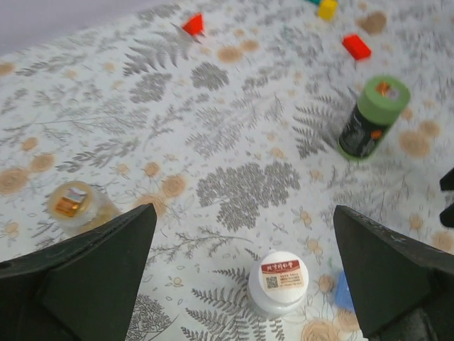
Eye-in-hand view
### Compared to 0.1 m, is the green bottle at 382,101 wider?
no

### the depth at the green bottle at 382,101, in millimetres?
320 mm.

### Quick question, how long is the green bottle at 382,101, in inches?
4 in end to end.

